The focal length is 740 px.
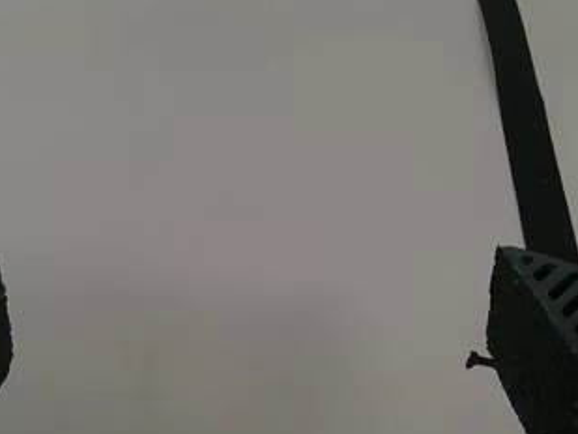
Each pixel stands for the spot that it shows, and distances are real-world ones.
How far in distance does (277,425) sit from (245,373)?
2.7 centimetres

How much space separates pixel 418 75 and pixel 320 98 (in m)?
0.06

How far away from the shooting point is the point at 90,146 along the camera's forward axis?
0.39 meters

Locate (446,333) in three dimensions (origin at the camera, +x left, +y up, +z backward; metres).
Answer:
(-0.067, -0.050, -0.309)

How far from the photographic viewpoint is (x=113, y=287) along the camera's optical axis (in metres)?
0.33

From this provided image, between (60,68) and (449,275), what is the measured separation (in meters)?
0.26

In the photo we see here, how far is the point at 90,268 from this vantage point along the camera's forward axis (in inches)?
13.28

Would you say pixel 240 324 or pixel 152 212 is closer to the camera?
pixel 240 324

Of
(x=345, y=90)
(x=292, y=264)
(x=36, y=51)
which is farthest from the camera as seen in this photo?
(x=36, y=51)

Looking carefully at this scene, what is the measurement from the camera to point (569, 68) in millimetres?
429

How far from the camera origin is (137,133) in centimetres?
39.8

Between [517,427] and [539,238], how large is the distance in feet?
0.33

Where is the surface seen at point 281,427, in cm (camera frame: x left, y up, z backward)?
(0.3, -8.2, -28.2)

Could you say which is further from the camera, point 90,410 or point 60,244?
point 60,244

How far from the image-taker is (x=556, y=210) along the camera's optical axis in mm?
354

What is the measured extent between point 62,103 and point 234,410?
0.708 ft

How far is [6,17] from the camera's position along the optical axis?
0.47 metres

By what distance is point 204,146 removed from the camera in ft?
1.28

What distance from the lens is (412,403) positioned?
288 millimetres

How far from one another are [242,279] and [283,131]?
10.0 cm

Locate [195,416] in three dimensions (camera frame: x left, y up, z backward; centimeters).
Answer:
(3.7, -7.9, -28.6)

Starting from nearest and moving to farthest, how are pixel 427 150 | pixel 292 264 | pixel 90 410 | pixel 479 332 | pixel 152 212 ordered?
pixel 90 410 → pixel 479 332 → pixel 292 264 → pixel 152 212 → pixel 427 150

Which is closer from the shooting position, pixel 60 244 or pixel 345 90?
pixel 60 244
